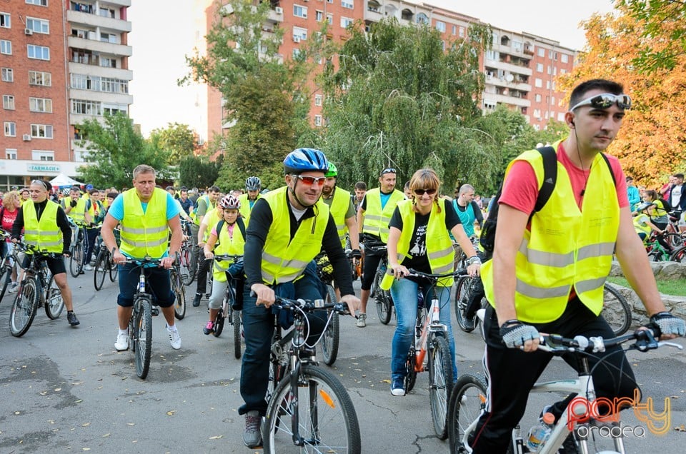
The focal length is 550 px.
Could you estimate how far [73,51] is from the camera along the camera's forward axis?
5394 cm

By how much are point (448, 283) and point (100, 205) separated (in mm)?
13610

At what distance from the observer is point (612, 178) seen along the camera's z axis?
2564 mm

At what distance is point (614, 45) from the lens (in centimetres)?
2083

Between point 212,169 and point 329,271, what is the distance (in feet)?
155

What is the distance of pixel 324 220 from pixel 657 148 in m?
18.7

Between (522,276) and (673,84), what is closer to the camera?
(522,276)

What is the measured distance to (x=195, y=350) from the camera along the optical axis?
273 inches

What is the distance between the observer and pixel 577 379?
249 centimetres

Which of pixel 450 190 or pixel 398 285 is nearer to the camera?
pixel 398 285

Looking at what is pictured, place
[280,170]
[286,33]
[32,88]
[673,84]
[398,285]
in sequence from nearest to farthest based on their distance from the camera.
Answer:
[398,285], [673,84], [280,170], [32,88], [286,33]

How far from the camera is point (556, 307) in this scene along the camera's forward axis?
252 cm

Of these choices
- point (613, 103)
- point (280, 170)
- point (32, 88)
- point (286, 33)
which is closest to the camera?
point (613, 103)

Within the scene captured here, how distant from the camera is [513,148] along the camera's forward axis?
5559 centimetres

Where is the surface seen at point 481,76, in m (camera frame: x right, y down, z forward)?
(5.97, -6.50, 23.69)

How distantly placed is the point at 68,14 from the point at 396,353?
58.1 m

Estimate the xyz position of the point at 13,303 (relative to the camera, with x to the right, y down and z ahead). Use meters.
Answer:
(-4.65, 1.09, 7.75)

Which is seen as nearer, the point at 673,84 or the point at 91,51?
the point at 673,84

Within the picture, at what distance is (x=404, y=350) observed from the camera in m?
4.75

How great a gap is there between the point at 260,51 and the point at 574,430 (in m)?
51.3

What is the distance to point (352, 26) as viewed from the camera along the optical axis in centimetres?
2483

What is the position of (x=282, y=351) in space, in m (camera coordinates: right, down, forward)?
(-0.42, 0.87, 3.83)

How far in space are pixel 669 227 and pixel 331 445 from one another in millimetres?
13228
